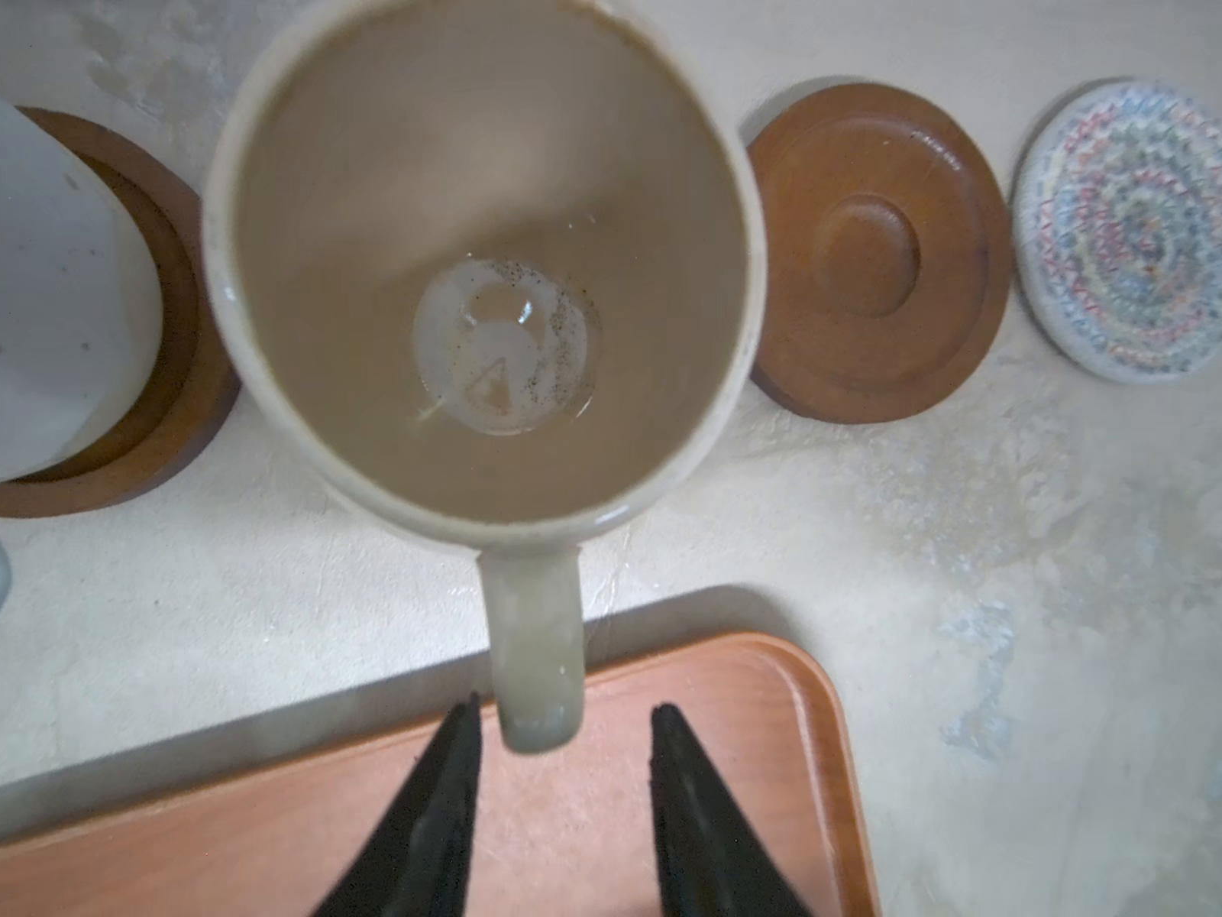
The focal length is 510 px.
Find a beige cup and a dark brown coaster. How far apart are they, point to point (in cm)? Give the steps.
Beige cup: at (514, 374), depth ≈ 16.8 cm
Dark brown coaster: at (880, 196), depth ≈ 18.0 cm
Gap in the image plane ≈ 14.2 cm
Depth gap = 18.0 - 16.8 = 1.2 cm
Straight-line distance = √(gap in the image plane² + depth gap²) = √(14.2² + 1.2²) = 14.3 cm
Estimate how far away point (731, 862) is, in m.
0.06
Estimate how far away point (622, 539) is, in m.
0.18
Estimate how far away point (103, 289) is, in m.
0.12
